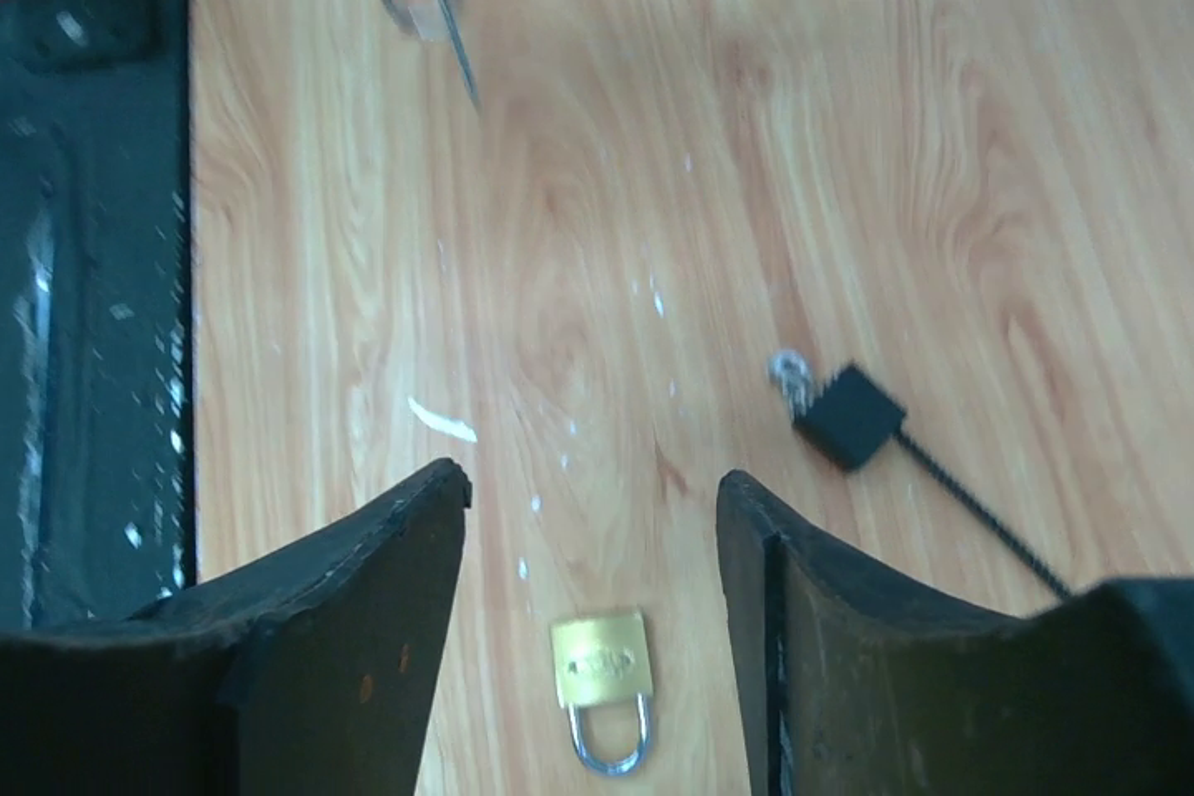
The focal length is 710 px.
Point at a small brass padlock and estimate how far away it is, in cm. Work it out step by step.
Location: (596, 642)
Edge pixels: (558, 702), (652, 690)
Span in the image = sqrt((652 - 558)^2 + (702 - 690)^2) = 95 px
Real span: about 3.6 cm
Distance = focal length * real span / span in the image = 710 * 3.6 / 95 = 26.9 cm
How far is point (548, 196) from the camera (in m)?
0.329
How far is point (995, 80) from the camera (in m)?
0.327
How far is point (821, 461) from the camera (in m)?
0.290
